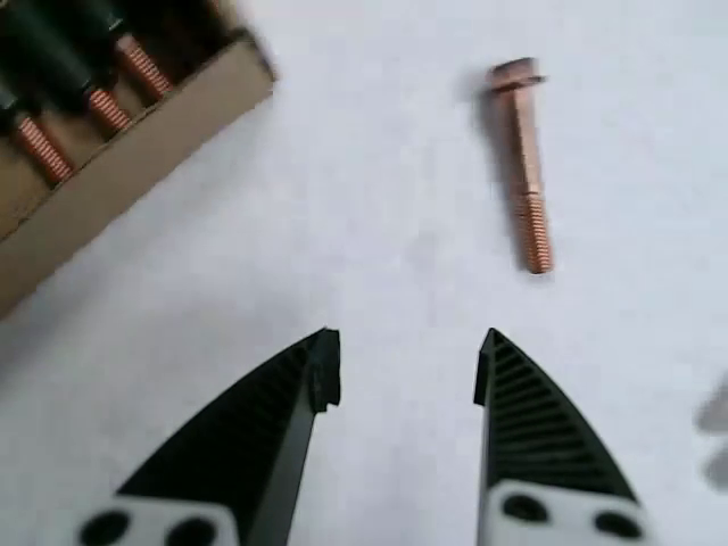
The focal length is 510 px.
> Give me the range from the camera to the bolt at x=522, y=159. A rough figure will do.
approximately 19 centimeters
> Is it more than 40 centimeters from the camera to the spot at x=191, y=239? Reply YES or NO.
NO
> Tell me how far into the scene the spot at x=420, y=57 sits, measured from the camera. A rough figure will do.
approximately 19 centimeters
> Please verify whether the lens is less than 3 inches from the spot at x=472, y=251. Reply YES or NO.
NO
